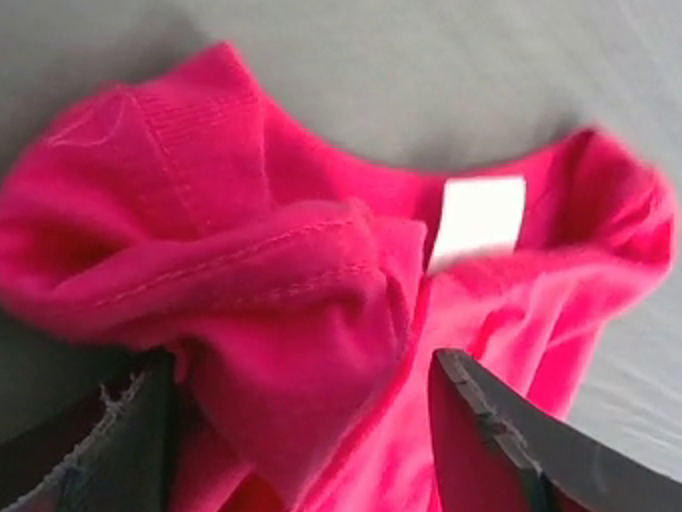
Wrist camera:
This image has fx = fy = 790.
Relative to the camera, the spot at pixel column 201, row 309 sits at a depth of 12 cm.
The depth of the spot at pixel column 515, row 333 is 22 cm.
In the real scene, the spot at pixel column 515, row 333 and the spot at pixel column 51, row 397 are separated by 13 cm, point to point.
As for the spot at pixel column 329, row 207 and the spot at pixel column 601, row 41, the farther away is the spot at pixel column 601, row 41.
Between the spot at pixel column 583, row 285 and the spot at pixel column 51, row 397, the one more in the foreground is the spot at pixel column 51, row 397.
